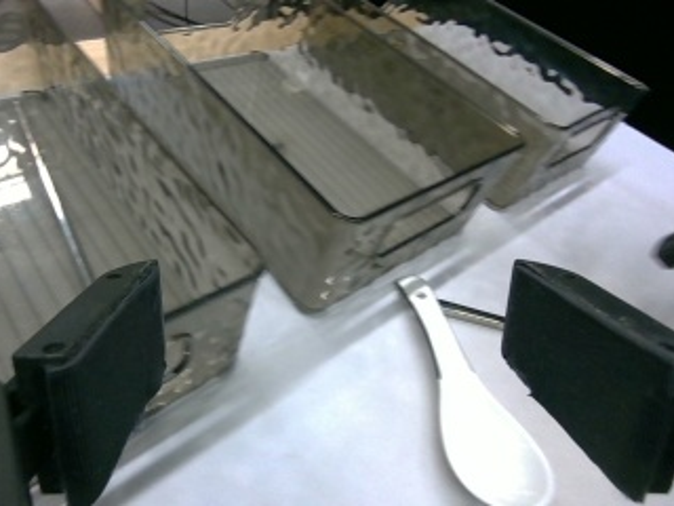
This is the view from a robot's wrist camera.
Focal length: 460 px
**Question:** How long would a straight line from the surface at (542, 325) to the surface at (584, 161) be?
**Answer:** 15.6 inches

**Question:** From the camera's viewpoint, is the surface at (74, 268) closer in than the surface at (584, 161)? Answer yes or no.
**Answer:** yes

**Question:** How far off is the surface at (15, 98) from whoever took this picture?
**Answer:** 11.6 inches

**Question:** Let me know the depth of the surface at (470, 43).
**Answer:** 18.9 inches

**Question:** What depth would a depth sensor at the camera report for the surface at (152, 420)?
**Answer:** 7.5 inches

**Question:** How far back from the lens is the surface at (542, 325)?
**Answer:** 3.5 inches

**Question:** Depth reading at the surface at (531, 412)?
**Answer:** 9.8 inches

